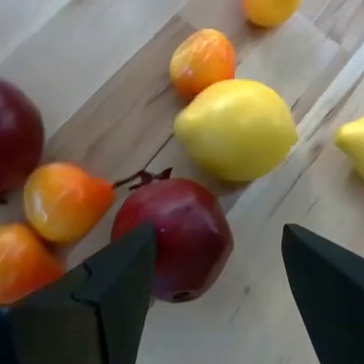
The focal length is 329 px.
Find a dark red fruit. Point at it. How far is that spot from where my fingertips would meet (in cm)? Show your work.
Where the fingertips would meet: at (218, 242), depth ≈ 11.0 cm
Dark red fruit: at (177, 238), depth ≈ 11.0 cm
Ahead = object depth − fingertip depth = 11.0 − 11.0 = 0.0 cm
Right of the fingertips ≈ -1.4 cm
Down from the fingertips ≈ -0.1 cm
Distance = √(ahead² + right² + down²) = √(0.0² + (-1.4)² + (-0.1)²) = 1.4 cm
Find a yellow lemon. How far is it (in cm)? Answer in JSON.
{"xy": [236, 128], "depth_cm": 12.8}
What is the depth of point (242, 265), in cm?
15.6
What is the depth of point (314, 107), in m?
0.173
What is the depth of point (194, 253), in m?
0.111
